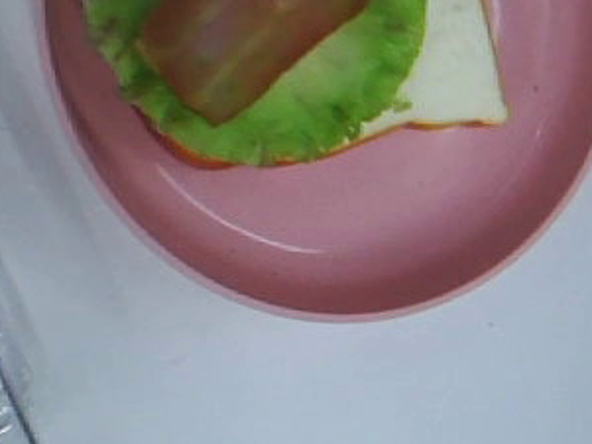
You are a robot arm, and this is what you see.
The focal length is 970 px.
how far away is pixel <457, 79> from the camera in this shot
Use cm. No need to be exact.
about 34 cm

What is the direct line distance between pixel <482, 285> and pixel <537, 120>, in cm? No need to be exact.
about 7 cm

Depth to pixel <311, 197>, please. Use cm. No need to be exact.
about 35 cm

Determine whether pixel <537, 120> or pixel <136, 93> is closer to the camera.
pixel <136, 93>

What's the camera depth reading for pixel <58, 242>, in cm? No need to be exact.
about 34 cm

